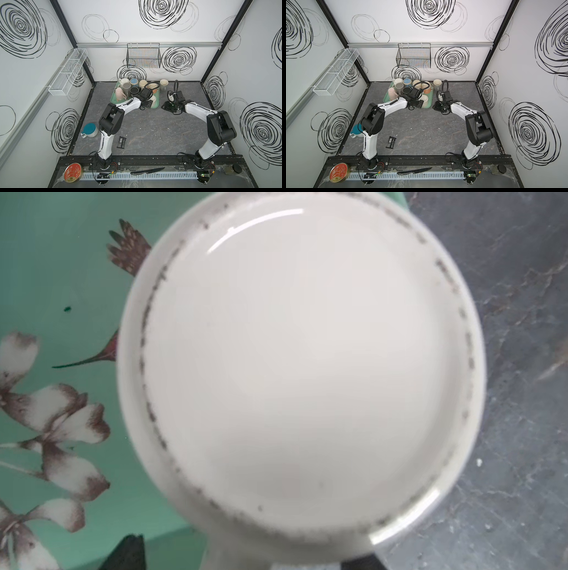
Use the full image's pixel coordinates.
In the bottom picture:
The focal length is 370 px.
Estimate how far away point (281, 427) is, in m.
0.076
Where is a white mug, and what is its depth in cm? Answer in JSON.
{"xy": [300, 372], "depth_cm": 7.9}
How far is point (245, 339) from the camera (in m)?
0.079
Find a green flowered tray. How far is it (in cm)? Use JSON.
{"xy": [39, 245], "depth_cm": 16.6}
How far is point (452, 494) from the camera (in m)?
0.154
